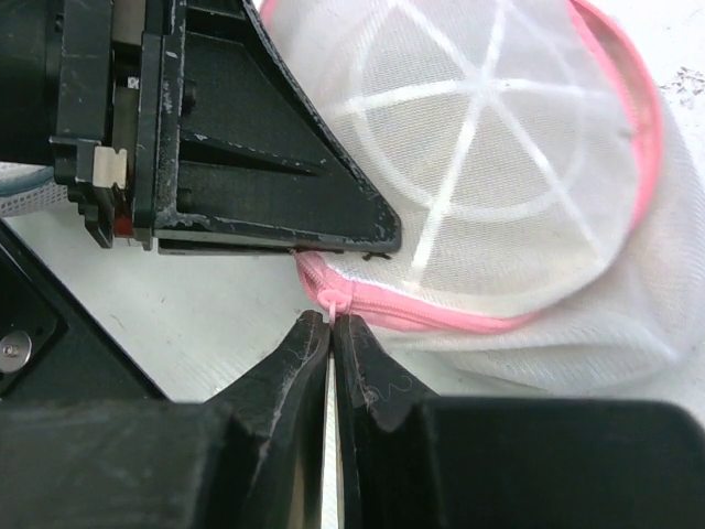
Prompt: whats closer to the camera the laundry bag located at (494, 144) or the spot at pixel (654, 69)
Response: laundry bag located at (494, 144)

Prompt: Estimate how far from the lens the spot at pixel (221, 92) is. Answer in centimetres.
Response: 13.9

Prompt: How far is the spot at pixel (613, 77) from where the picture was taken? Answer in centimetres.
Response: 16.9

